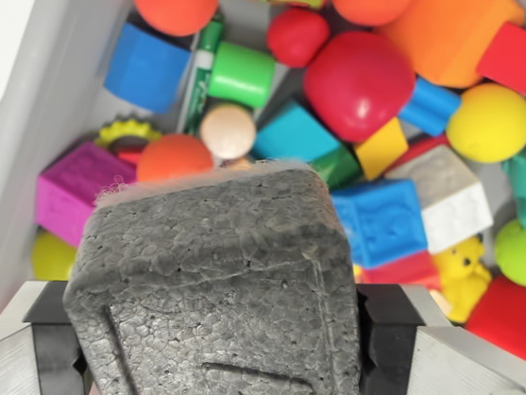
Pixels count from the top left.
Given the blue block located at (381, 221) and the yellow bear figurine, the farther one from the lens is the yellow bear figurine.
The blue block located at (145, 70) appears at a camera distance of 338 millimetres.
